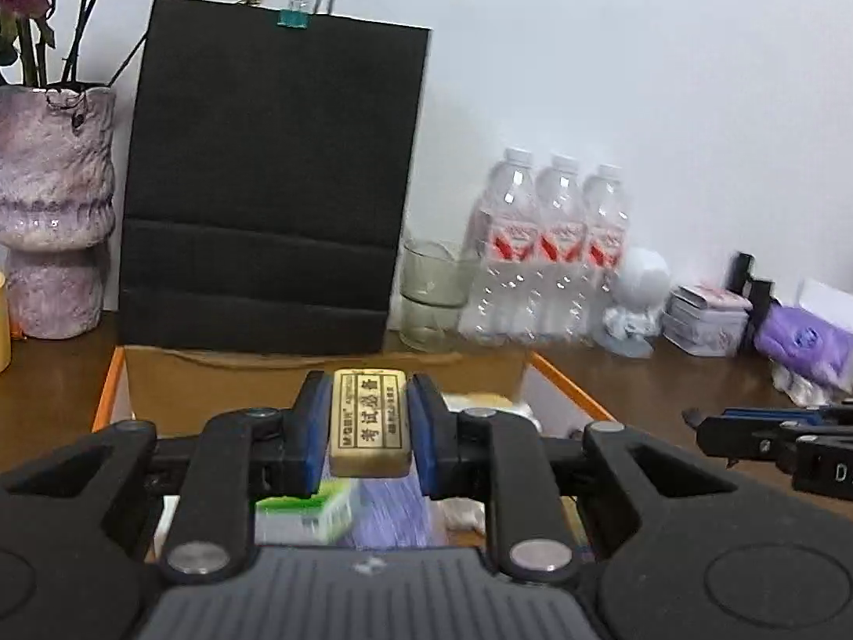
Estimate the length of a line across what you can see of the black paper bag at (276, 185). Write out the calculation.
Actual size ≈ 25.1 cm
Edges: (128, 167), (404, 201)
Size in the image = sqrt((404 - 128)^2 + (201 - 167)^2) = 278 px
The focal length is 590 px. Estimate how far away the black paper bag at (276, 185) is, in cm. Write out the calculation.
Depth = focal length * actual size / size in the image = 590 * 25.1 / 278 = 53.3 cm
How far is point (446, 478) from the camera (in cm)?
9.4
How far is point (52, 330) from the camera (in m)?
0.506
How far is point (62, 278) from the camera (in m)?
0.501
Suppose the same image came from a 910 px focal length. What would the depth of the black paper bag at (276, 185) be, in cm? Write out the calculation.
Depth = focal length * actual size / size in the image = 910 * 25.1 / 278 = 82.2 cm
